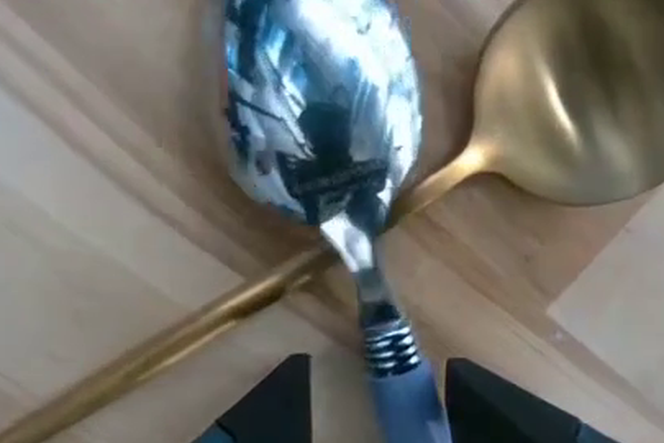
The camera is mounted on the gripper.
I want to know how far the blue-purple handle at (400, 399) is from the camera. I need it in centimeters.

10.0

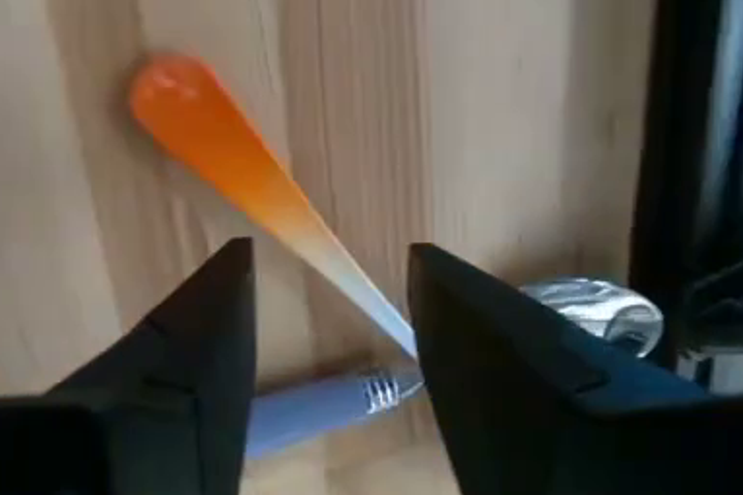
I want to know how far the orange-handled spoon at (237, 187) is from the camera. I need it in centimeters.

13.5

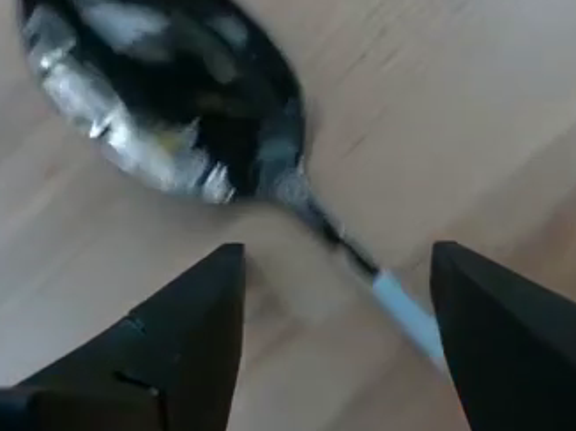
I want to know how far the red-handled spoon at (186, 96) is from the camera. I need it in centimeters.

9.6

